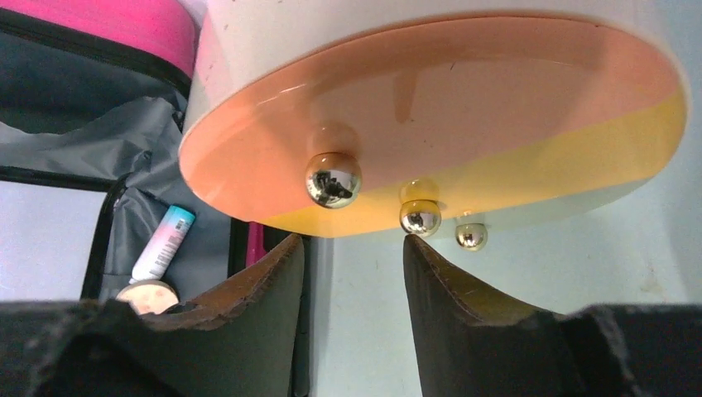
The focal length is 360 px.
If you want to line up with the beige cylinder at <431, 108>, is it a left or a right move? right
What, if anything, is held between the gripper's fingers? The fingers are open and nothing is held between them.
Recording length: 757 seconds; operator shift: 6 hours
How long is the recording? 757 seconds
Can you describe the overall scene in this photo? Two dark gripper fingers reach in from the bottom of the view towards a large, glossy, rounded object with orange and yellow areas and shiny round knobs. On the left is an open grey bag or case with pink and black trim, holding a small white tube with a turquoise end and a round beige item. A pale grey-blue surface fills much of the right side.
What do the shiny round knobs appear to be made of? Polished, gold-toned metal
